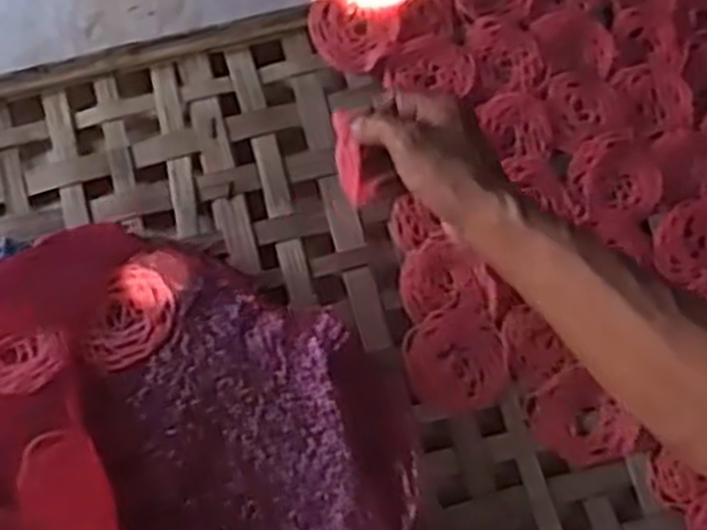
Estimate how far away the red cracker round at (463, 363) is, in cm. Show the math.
Edge pixels: (459, 300), (459, 413)
Physical size ≈ 8.7 cm
Apparent size = 413 − 300 = 113 px
Focal length ≈ 910 px
Depth = focal length × physical size ÷ apparent size = 910 × 8.7 ÷ 113 = 70.1 cm
